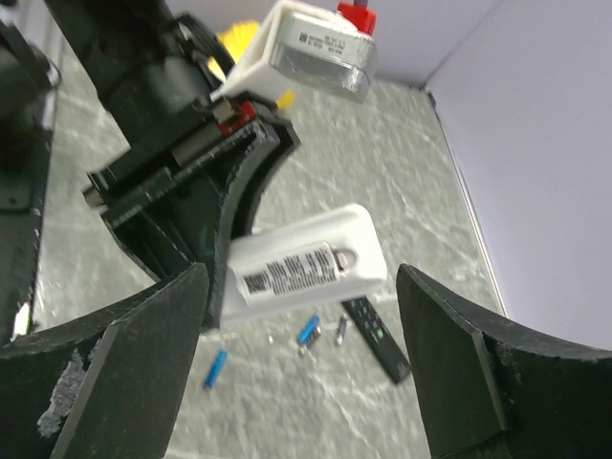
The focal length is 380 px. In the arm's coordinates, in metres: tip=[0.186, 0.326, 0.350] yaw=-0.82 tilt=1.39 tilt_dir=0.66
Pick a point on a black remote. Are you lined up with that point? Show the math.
Black remote: pixel (360, 310)
Spot straight below the gripper: (179, 373)
Gap right in the picture ≈ 0.234 m
Gap up in the picture ≈ 0.099 m
Picture right, in the arm's axes = (cos(yaw), sin(yaw)) = (cos(-0.82), sin(-0.82)) = (0.682, -0.731)
Picture up, in the arm's axes = (-sin(yaw), cos(yaw)) = (0.731, 0.682)
Move = gap right × picture right + gap up × picture up = 0.234 × (0.682, -0.731) + 0.099 × (0.731, 0.682) = (0.232, -0.104) m
Goal = tip + move = (0.186, 0.326) + (0.232, -0.104) = (0.418, 0.222) m
Length of the move = √(0.232² + (-0.104)²) = 0.254 m
Lined up (within 0.02 m)? 0.254 ≥ 0.02, so no
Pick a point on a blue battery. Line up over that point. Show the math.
Blue battery: pixel (217, 365)
Spot straight below the gripper: (179, 373)
Gap right in the picture ≈ 0.041 m
Gap up in the picture ≈ 0.010 m
Picture right, in the arm's axes = (cos(yaw), sin(yaw)) = (cos(-0.82), sin(-0.82)) = (0.682, -0.731)
Picture up, in the arm's axes = (-sin(yaw), cos(yaw)) = (0.731, 0.682)
Move = gap right × picture right + gap up × picture up = 0.041 × (0.682, -0.731) + 0.010 × (0.731, 0.682) = (0.035, -0.023) m
Goal = tip + move = (0.186, 0.326) + (0.035, -0.023) = (0.221, 0.303) m
Length of the move = √(0.035² + (-0.023)²) = 0.042 m
Already lined up (within 0.02 m)? 0.042 ≥ 0.02, so no
